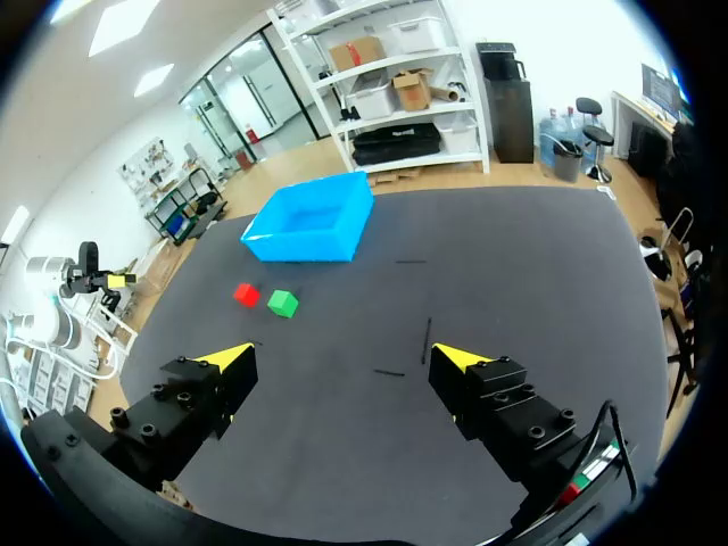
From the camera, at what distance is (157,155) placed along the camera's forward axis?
298.4cm

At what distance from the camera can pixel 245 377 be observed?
94 millimetres

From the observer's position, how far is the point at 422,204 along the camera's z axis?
421 millimetres

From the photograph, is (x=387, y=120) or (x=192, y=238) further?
(x=192, y=238)

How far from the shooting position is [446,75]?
4.385 ft

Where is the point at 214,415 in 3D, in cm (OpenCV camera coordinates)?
(-4.9, 5.3, 6.3)

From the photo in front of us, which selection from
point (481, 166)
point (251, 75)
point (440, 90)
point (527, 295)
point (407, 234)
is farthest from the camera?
point (251, 75)

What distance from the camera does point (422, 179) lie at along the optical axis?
5.659 feet

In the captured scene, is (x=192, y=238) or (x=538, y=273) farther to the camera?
(x=192, y=238)

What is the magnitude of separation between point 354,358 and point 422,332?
88mm

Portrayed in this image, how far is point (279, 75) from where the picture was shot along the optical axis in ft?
8.94

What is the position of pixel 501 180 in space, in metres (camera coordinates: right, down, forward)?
(1.063, -0.606, 1.398)

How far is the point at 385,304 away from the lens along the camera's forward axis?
31.5 cm

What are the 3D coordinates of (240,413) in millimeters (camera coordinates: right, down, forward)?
(-160, 214, 272)

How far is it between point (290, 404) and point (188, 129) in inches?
206.62

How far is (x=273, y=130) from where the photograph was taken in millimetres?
3475

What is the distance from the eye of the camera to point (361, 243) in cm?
40.8

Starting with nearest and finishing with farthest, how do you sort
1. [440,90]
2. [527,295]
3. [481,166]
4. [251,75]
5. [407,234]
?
[527,295] < [407,234] < [440,90] < [481,166] < [251,75]

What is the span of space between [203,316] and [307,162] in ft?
9.14

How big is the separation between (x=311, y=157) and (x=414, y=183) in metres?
1.75

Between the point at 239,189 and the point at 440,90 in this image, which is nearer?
the point at 440,90

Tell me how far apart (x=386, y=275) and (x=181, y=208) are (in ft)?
14.08

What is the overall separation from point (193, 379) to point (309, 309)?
0.30m
